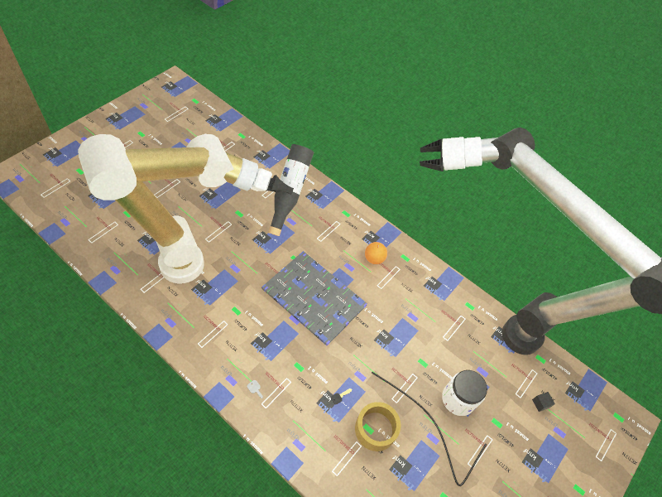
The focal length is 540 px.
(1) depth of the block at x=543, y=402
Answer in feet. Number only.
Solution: 4.2
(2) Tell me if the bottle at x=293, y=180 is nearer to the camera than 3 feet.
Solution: no
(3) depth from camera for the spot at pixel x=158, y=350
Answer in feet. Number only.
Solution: 4.2
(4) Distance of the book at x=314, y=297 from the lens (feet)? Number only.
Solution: 4.5
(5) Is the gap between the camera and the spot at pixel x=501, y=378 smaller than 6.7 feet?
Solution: yes
